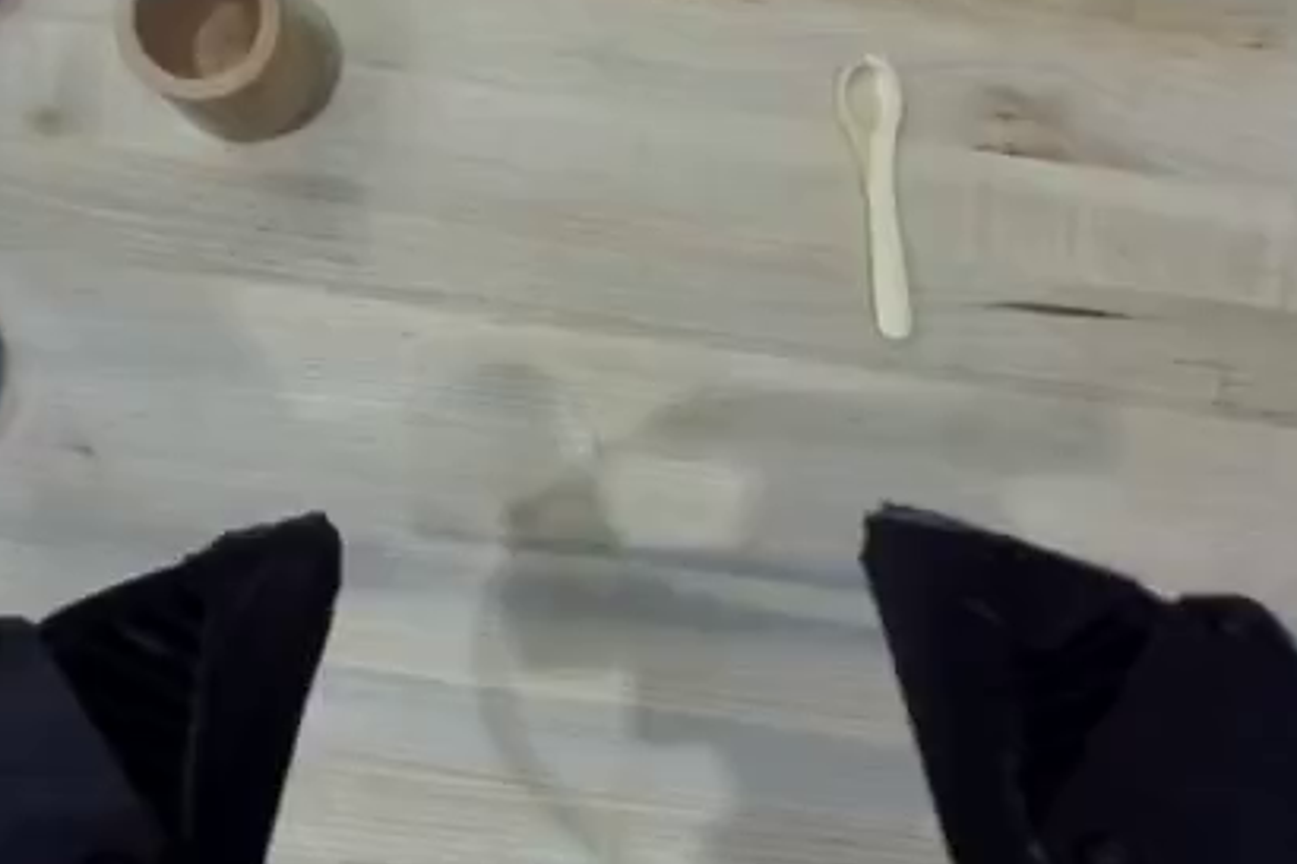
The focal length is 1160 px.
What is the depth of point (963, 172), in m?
0.46
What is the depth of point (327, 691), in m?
0.46
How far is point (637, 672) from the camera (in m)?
0.46
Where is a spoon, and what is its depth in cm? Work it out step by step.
Location: (881, 191)
Endpoints: (867, 55), (880, 333)
Apparent size = sqrt((880 - 867)^2 + (333 - 55)^2) = 278 px
True size ≈ 11.0 cm
Distance from the camera = focal length * true size / apparent size = 1160 * 11.0 / 278 = 45.9 cm
